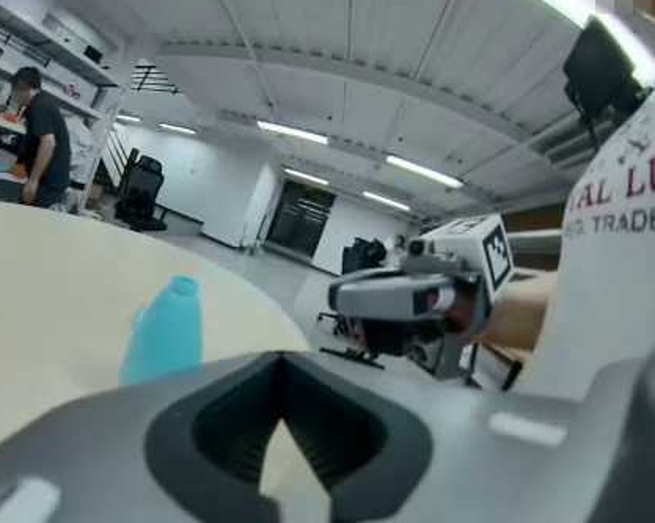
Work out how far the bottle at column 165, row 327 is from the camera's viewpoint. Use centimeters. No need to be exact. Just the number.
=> 17
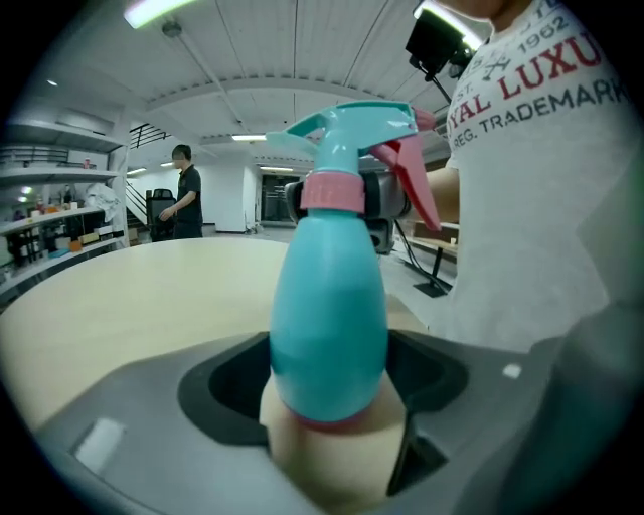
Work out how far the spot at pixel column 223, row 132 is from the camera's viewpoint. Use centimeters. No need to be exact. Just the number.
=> 270
